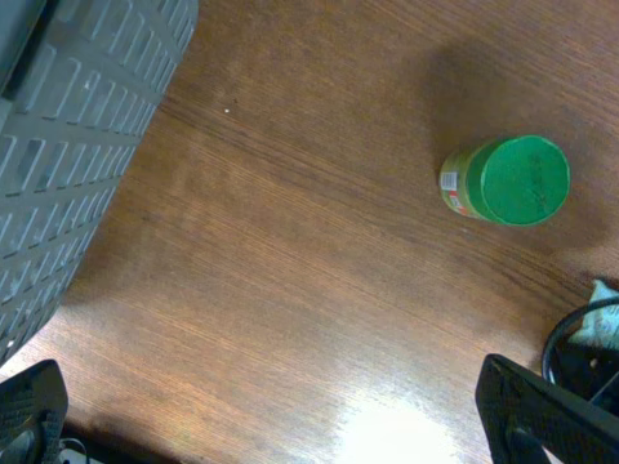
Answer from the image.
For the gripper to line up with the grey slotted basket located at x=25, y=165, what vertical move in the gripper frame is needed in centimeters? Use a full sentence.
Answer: Looking through the wrist camera, the vertical separation between the gripper's forward line and the grey slotted basket located at x=25, y=165 is 1.9 centimetres up.
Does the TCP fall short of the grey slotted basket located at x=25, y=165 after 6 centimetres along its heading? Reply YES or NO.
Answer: YES
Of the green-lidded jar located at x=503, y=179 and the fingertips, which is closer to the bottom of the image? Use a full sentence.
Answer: The fingertips are nearer the bottom of the image than the green-lidded jar located at x=503, y=179.
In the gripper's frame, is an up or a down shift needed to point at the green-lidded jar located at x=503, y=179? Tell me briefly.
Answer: Shift down.
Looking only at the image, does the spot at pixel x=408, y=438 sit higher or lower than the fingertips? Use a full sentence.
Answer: In the image, the spot at pixel x=408, y=438 appears lower than the fingertips.
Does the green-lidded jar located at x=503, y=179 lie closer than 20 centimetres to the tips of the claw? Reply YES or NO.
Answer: NO
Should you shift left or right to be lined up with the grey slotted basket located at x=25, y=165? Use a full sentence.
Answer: To grasp the grey slotted basket located at x=25, y=165, the jaws have to slide left.
